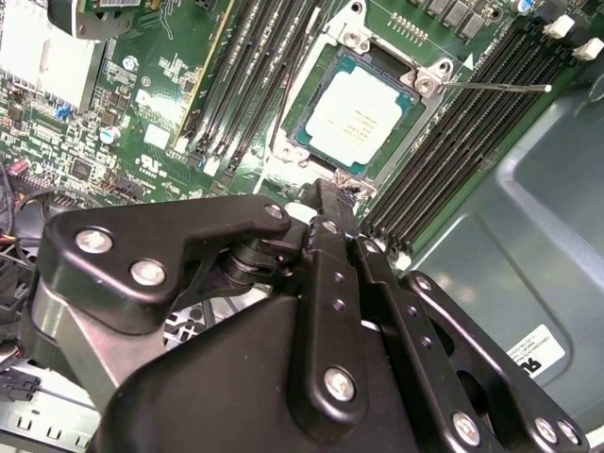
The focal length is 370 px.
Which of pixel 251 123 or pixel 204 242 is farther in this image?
pixel 251 123

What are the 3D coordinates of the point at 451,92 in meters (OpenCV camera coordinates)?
(0.083, -0.072, 0.204)

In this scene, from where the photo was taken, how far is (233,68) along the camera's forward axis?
0.20 metres

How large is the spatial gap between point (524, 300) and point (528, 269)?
0.051ft

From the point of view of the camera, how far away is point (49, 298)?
6.6 cm

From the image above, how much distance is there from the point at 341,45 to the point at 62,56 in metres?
0.15

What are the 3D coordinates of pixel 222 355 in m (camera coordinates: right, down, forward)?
(-0.014, 0.023, 0.065)

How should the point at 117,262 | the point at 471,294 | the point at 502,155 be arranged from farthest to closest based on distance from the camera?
the point at 502,155, the point at 471,294, the point at 117,262

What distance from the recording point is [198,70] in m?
0.20

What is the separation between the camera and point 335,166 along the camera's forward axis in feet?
0.74

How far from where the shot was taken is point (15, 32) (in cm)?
19.0

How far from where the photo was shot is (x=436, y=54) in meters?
0.20

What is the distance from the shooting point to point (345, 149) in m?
0.21

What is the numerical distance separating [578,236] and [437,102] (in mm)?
97

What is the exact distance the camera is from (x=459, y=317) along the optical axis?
0.359 ft

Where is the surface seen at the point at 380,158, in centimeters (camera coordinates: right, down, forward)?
(4.8, -4.0, 22.4)

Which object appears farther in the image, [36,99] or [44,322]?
[36,99]

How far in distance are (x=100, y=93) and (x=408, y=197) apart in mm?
193

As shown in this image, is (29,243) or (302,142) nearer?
(302,142)

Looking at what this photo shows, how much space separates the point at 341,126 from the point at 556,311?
5.27 inches

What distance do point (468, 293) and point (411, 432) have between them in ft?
0.48

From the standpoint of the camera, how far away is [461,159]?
0.721 ft

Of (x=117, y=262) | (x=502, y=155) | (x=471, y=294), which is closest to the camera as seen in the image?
(x=117, y=262)
